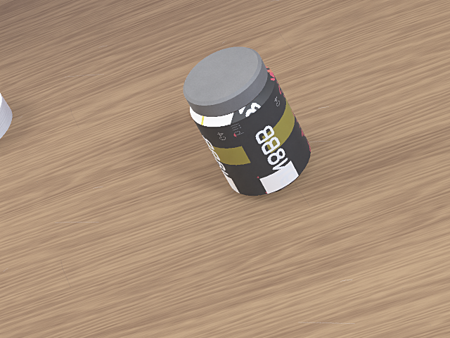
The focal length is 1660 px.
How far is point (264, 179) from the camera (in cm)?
118.9
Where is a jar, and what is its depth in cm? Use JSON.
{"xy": [246, 121], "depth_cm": 115.6}
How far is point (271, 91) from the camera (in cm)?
116.3
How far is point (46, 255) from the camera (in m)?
1.262
